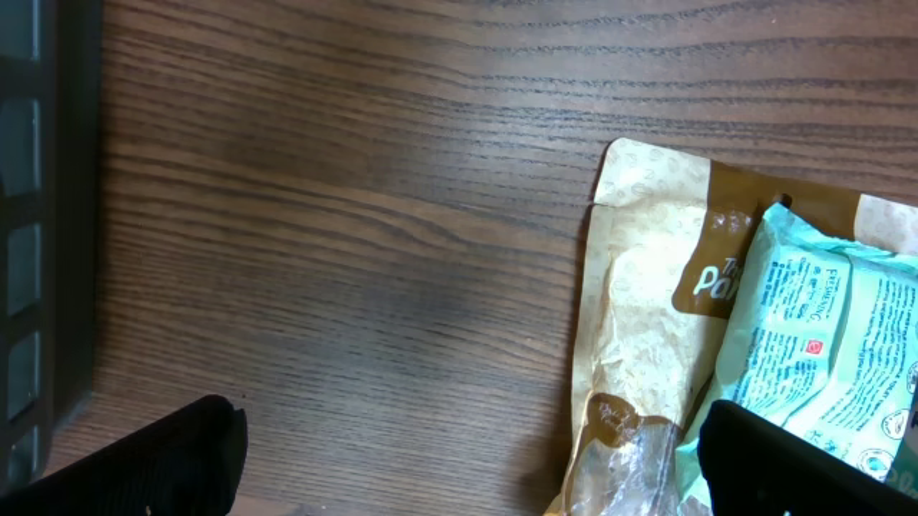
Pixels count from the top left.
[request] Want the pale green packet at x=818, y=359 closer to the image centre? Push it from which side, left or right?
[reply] right
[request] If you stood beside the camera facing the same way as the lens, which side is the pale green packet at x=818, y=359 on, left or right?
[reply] right
